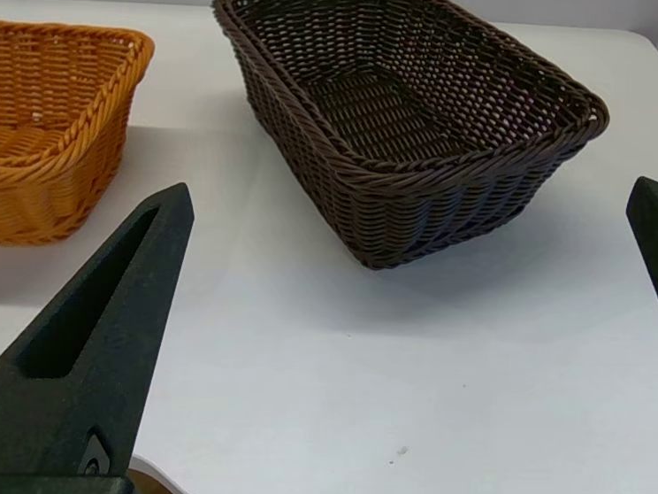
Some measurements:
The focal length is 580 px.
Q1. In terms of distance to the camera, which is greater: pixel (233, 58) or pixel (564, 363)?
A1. pixel (233, 58)

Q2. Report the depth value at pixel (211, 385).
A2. 34.7 cm

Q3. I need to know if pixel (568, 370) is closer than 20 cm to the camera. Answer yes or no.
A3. no

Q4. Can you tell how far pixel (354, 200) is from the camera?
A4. 35.7 cm

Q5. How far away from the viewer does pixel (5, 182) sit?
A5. 34.3 cm

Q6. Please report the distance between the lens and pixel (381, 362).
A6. 36.7 cm

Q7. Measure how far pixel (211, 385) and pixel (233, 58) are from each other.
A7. 43.0 cm

